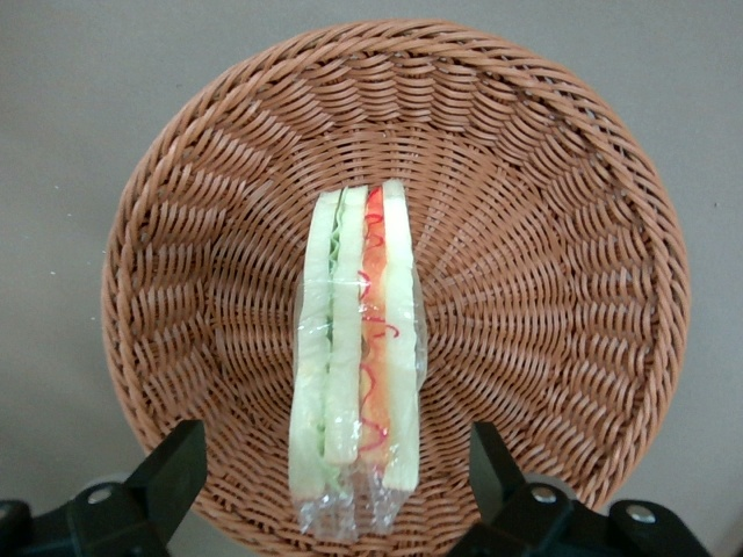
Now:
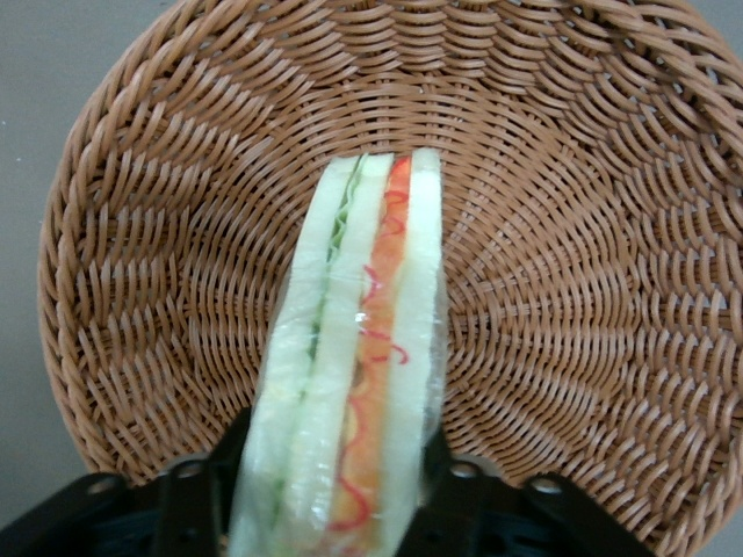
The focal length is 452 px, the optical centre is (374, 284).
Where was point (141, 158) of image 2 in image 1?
[174, 206]
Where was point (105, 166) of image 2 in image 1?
[149, 215]
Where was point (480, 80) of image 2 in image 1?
[428, 123]
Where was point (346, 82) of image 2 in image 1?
[326, 134]
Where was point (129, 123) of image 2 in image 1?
[167, 181]
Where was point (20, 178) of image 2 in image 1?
[71, 229]
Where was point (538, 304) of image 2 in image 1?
[491, 291]
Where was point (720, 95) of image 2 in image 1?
[596, 127]
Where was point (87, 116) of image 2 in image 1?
[136, 178]
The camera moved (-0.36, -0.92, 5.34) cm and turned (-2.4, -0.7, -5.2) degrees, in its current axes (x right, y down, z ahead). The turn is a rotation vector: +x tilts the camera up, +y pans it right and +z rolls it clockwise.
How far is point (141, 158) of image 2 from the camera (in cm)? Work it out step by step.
Match in image 1: (174, 206)
Lens distortion: small
Without the rotation = (174, 206) rotated by (2.4, 0.7, 5.2) degrees = (188, 169)
Shift in x = 188 - 141 = 47 px
Pixels from centre = 188 - 374 = -186 px
Depth = (focal length * move right - pixels from centre * move ahead) / shift = (452 * (-0.36) - (-186) * 5.34) / 47 = (-162.72 - (-993.24)) / 47 = 830.52 / 47 = 17.7 cm
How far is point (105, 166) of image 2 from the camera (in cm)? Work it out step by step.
Match in image 1: (149, 215)
Lens distortion: small
Without the rotation = (149, 215) rotated by (2.4, 0.7, 5.2) degrees = (162, 176)
Shift in x = 162 - 105 = 57 px
Pixels from centre = 162 - 374 = -212 px
Depth = (focal length * move right - pixels from centre * move ahead) / shift = (452 * (-0.36) - (-212) * 5.34) / 57 = (-162.72 - (-1132.08)) / 57 = 969.36 / 57 = 17.0 cm
